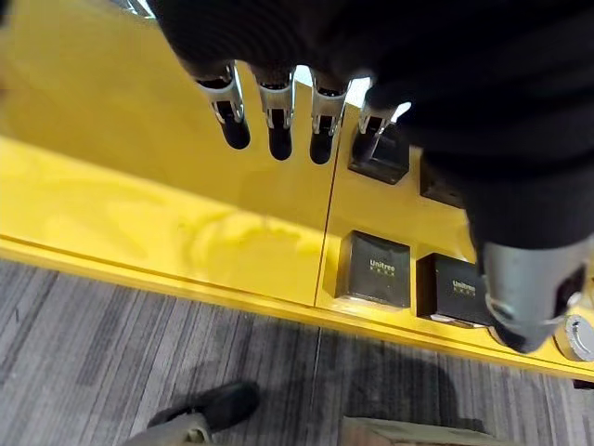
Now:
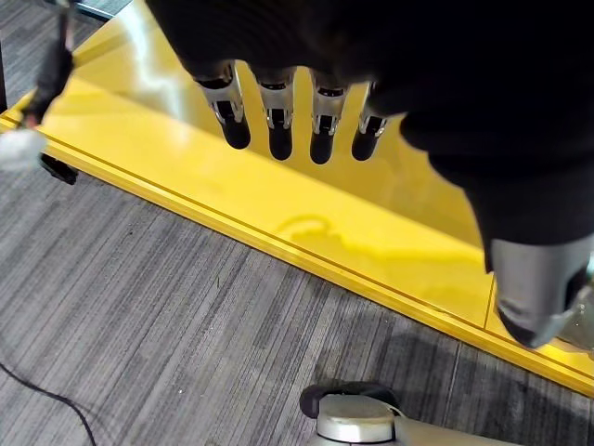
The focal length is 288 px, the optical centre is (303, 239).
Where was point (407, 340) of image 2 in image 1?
[269, 331]
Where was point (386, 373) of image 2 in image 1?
[249, 371]
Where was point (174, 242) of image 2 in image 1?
out of view
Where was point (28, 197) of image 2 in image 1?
out of view
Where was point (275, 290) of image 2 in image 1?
[102, 310]
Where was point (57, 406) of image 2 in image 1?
out of view
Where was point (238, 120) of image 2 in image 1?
on the gripper
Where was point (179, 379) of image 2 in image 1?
out of view
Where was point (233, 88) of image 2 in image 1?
on the gripper
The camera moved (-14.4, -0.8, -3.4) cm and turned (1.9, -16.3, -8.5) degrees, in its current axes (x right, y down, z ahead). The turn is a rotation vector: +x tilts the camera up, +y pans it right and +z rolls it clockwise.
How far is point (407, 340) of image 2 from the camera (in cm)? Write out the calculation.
Match in image 1: (269, 331)
Lens distortion: small
Without the rotation = (269, 331) rotated by (-1.9, 16.3, 8.5) degrees = (337, 342)
Parallax in x = 337 − 407 = -70 px
Pixels from centre = 337 − 303 = 34 px
Depth = (focal length × move right − pixels from centre × move ahead) / parallax = (288 × (-14.4) − 34 × (-3.4)) / (-70) = (-4147.2 − (-115.6)) / (-70) = -4031.6 / (-70) = 57.6 cm
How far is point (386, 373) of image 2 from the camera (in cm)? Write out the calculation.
Match in image 1: (249, 371)
Lens distortion: small
Without the rotation = (249, 371) rotated by (-1.9, 16.3, 8.5) degrees = (312, 376)
Parallax in x = 312 − 386 = -74 px
Pixels from centre = 312 − 303 = 9 px
Depth = (focal length × move right − pixels from centre × move ahead) / parallax = (288 × (-14.4) − 9 × (-3.4)) / (-74) = (-4147.2 − (-30.6)) / (-74) = -4116.6 / (-74) = 55.6 cm
